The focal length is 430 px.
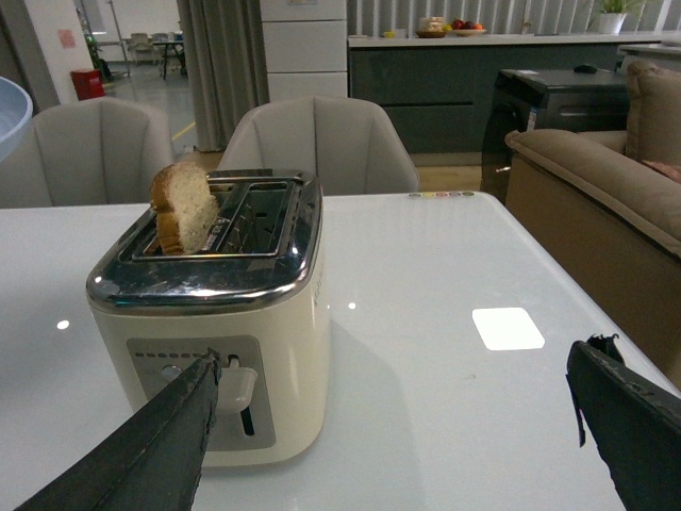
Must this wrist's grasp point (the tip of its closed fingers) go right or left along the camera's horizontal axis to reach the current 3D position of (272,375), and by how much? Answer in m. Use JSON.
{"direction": "left", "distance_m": 0.054}

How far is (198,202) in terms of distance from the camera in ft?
1.231

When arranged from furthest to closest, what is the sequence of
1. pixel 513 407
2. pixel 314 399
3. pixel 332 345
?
pixel 332 345 > pixel 513 407 > pixel 314 399

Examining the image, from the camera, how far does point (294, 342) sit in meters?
0.284

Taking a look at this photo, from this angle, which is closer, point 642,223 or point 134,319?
point 134,319

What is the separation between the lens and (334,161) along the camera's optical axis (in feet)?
3.394

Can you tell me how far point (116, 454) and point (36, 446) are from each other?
417 mm

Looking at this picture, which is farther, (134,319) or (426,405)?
(426,405)

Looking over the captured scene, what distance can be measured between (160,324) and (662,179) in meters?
1.260

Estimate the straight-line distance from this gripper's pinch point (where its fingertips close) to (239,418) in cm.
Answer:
22.6

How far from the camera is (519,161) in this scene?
160.9cm

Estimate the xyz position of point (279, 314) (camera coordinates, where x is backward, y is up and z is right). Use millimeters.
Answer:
(-264, -34, -39)

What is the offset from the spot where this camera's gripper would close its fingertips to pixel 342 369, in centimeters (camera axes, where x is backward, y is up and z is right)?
(-35.7, -9.5, -0.8)

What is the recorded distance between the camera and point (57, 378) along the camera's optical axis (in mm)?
451

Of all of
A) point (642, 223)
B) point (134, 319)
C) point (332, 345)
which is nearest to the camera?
point (134, 319)

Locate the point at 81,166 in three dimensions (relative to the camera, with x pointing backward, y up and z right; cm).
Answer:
(-104.7, 23.4, -64.9)

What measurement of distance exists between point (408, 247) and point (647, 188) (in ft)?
2.504

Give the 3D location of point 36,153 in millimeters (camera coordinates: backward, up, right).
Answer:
(-1022, 260, -744)

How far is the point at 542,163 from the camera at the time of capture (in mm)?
1436

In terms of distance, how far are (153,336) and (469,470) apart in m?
0.276

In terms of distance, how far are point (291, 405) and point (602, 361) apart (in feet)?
0.816

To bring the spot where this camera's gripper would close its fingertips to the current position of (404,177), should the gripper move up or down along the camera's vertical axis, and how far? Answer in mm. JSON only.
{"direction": "up", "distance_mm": 211}

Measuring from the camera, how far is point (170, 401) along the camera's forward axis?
80mm

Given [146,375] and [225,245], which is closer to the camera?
[146,375]

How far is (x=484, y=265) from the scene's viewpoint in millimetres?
633

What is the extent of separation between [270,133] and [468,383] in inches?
30.54

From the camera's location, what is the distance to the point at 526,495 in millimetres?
335
